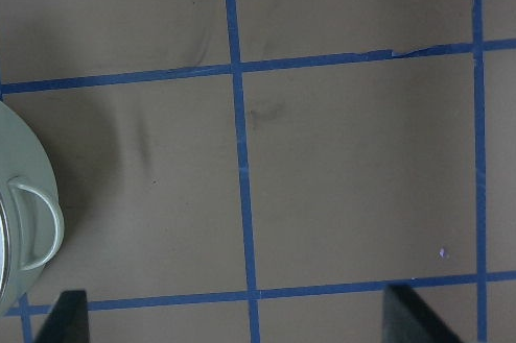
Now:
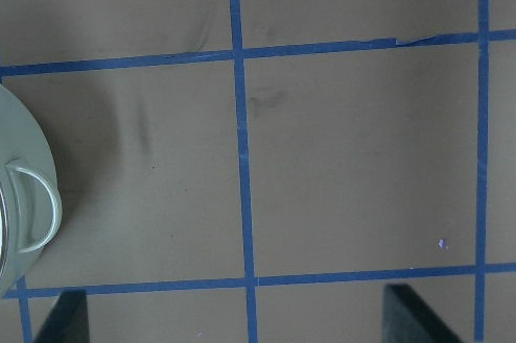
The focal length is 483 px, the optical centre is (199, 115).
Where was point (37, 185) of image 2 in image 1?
[38, 201]
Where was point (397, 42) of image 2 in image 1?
[393, 53]
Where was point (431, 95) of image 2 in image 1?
[428, 105]
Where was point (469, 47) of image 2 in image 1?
[464, 57]
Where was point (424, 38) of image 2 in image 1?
[419, 49]
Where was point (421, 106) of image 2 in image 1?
[418, 117]
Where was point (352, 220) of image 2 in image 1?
[353, 231]
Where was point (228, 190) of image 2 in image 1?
[228, 203]
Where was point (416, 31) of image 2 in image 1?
[411, 43]
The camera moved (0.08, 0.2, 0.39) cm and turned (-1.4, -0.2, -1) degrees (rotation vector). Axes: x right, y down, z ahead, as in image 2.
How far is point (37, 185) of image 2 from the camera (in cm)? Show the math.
In image 1: (38, 201)
Lens distortion: small
Without the rotation = (38, 201) rotated by (1.4, 0.2, 1) degrees = (39, 186)
Disparity in x = 39 - 37 = 2 px, too small to triangulate
Estimated depth ≈ 39.2 cm
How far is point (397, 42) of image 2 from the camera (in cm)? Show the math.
In image 1: (393, 53)
Lens distortion: small
Without the rotation = (393, 53) rotated by (1.4, 0.2, 1) degrees = (397, 44)
Disparity in y = 44 - 42 = 2 px, too small to triangulate
Estimated depth ≈ 46.7 cm
